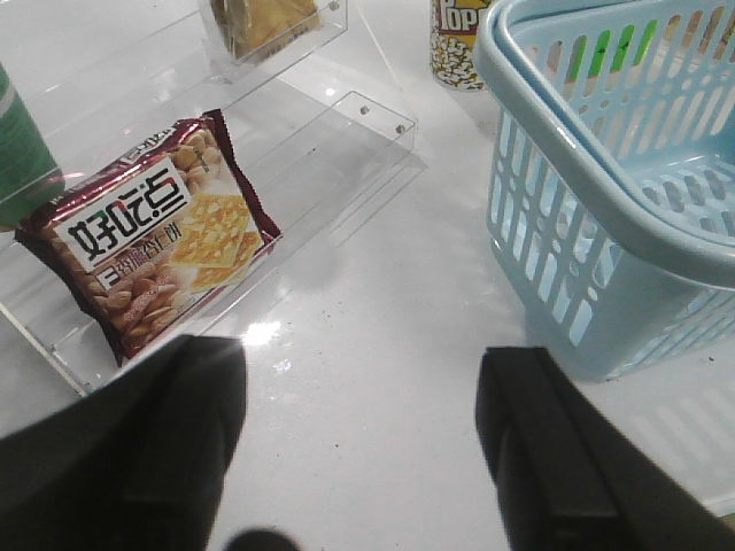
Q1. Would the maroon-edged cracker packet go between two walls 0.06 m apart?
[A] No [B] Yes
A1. [A]

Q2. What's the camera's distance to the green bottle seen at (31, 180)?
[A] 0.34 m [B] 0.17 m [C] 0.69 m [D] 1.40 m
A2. [A]

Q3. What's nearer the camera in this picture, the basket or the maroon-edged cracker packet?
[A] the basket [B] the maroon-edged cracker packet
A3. [A]

